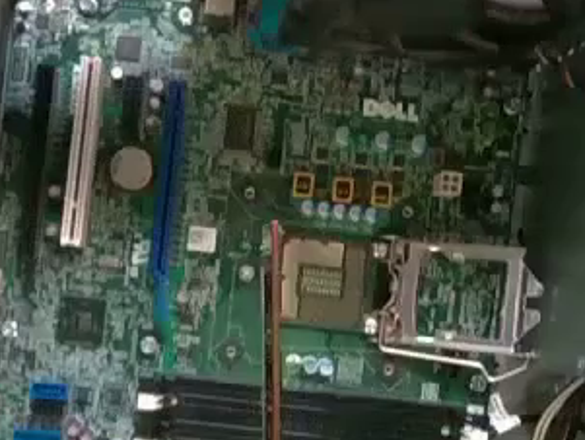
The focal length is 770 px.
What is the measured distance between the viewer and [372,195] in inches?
14.32

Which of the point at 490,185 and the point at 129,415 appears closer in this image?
the point at 129,415

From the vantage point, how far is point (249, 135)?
1.193 feet

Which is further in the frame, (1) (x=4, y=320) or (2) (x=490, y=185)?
(2) (x=490, y=185)

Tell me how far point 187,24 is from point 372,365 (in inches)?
7.14

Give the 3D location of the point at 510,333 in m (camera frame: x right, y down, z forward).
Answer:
(0.096, 0.051, 0.347)

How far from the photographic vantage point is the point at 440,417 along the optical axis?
1.182ft

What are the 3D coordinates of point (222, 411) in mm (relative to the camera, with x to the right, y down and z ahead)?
(-33, 89, 350)

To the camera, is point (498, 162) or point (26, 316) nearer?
point (26, 316)

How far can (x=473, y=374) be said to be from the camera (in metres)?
0.37

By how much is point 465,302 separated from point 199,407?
0.14 metres

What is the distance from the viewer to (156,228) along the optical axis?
0.35 metres

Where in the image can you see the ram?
(275,388)

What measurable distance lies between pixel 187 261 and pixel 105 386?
0.231 ft

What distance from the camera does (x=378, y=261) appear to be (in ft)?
1.20

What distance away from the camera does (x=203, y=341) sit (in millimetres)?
357

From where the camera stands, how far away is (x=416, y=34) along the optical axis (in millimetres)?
297

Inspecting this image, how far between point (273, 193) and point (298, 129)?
0.03 m
